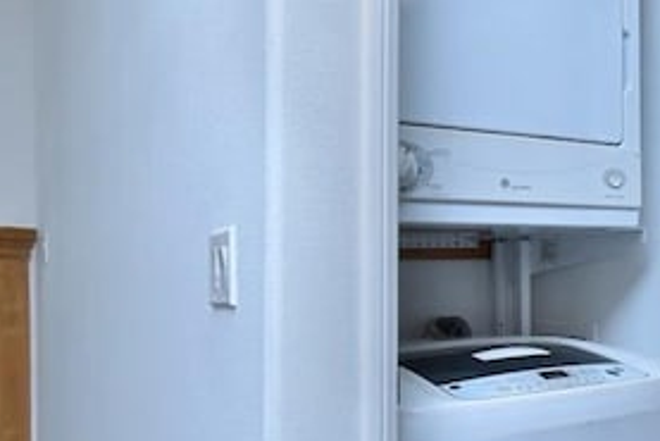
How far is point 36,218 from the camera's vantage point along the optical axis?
12.1 feet

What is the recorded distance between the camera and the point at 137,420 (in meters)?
1.82

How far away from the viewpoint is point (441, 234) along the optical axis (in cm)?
198

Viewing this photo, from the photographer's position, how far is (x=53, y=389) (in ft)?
10.2

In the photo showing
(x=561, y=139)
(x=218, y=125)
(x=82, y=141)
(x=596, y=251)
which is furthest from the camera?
(x=82, y=141)

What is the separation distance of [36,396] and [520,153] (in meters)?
2.61

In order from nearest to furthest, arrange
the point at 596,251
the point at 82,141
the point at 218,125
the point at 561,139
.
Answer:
the point at 218,125 → the point at 561,139 → the point at 596,251 → the point at 82,141

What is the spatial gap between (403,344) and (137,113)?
69cm

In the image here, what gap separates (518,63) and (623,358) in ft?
1.86

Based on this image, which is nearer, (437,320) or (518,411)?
(518,411)

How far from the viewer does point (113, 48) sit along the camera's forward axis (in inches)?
82.5

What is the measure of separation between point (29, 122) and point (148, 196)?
2236 mm

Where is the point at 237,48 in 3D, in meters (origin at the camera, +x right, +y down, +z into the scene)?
(-0.12, -0.22, 1.25)

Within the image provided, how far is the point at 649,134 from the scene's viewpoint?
1.83 metres

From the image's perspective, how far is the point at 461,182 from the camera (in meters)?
1.46

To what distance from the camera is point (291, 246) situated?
1.12 m

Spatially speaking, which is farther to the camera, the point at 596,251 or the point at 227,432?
the point at 596,251

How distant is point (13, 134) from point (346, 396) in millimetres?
2978

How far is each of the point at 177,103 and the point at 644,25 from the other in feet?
3.23

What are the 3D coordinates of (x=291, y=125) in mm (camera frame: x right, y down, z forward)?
(-42, -114, 1128)

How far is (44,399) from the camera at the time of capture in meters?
3.37

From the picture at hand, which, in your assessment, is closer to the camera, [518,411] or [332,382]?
[332,382]

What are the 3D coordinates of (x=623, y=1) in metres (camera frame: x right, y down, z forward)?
(0.55, -0.41, 1.66)
